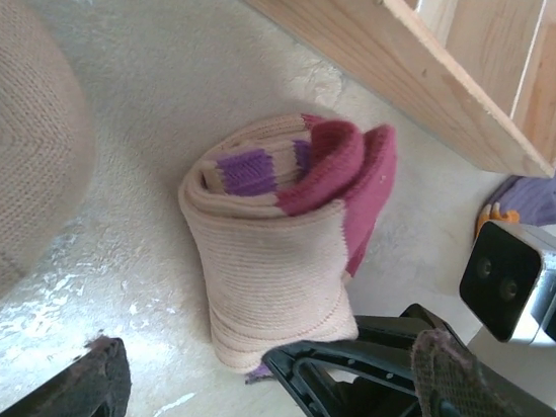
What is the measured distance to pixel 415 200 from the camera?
25.9 cm

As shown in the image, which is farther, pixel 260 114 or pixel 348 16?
pixel 260 114

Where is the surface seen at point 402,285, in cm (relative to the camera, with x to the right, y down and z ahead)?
(8.5, 5.3, 27.0)

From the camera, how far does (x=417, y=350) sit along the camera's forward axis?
92 millimetres

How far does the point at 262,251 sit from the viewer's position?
11.9cm

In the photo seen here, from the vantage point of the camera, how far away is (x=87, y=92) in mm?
114

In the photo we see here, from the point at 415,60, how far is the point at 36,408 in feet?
0.519

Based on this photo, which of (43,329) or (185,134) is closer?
(43,329)

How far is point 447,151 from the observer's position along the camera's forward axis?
277 mm

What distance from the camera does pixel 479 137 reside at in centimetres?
23.4

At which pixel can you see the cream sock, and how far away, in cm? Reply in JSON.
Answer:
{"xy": [274, 251], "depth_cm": 11.8}

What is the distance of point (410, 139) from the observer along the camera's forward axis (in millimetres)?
241

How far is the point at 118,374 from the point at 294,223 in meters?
0.059

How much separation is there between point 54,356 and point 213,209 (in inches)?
2.73

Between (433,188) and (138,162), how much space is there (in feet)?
0.688

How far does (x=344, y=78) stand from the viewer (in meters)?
0.190

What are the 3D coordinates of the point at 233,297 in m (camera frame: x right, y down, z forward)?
(-0.015, 0.030, 0.132)

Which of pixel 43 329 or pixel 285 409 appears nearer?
pixel 43 329
